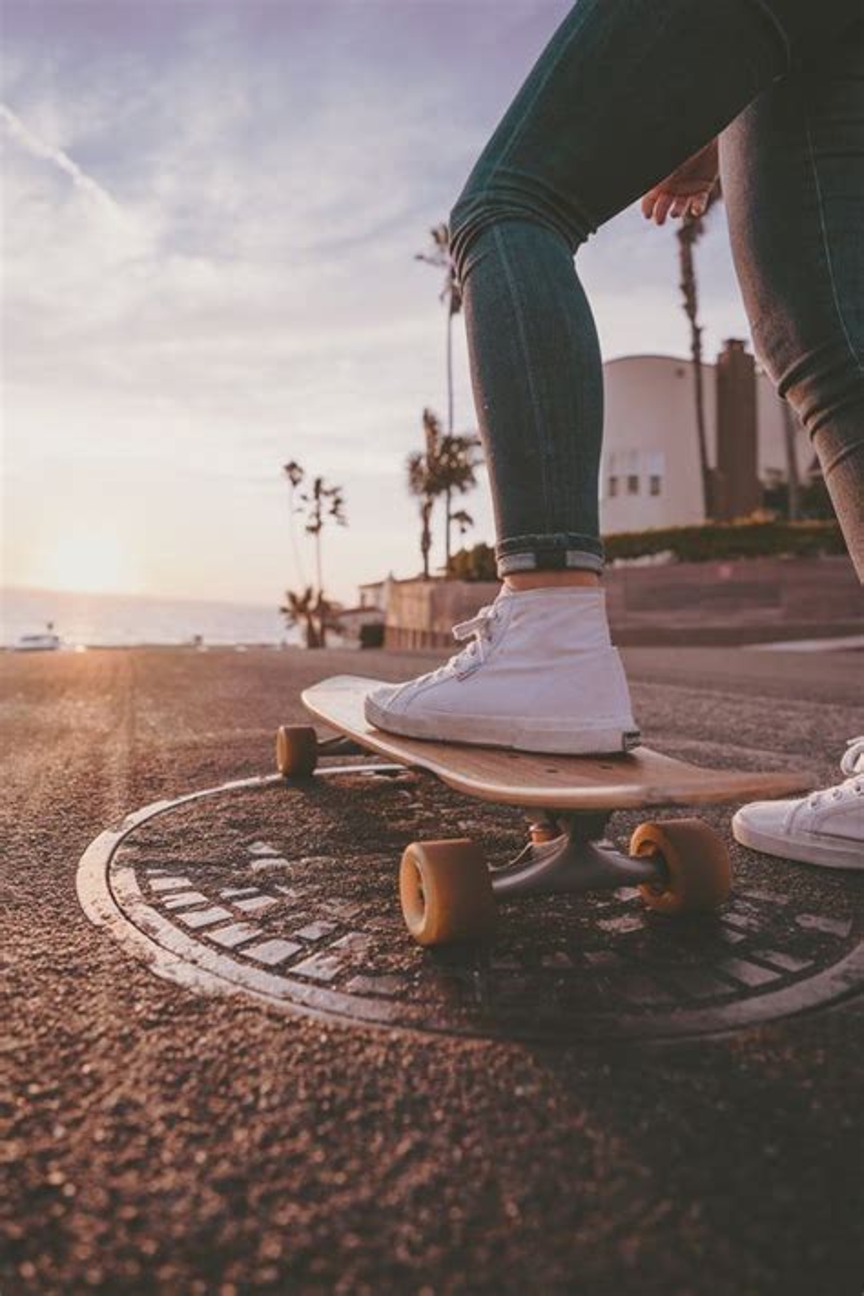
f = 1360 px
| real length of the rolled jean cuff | 11 cm |
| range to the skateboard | 131 cm |
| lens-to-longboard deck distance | 128 cm |
